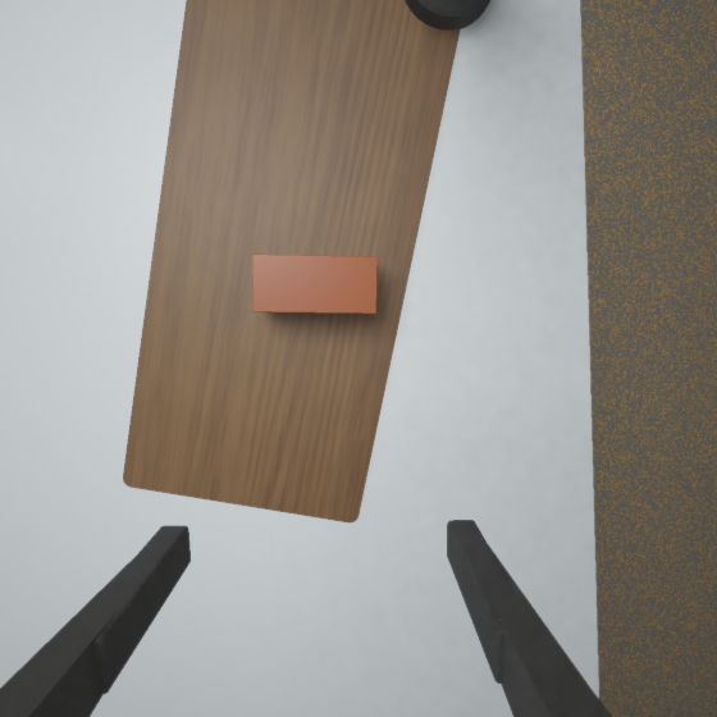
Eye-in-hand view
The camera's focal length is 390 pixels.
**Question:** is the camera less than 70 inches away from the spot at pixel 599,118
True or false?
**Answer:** True

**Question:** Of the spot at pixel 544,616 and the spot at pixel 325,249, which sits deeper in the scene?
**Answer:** The spot at pixel 544,616

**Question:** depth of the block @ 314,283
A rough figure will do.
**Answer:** Around 14 inches

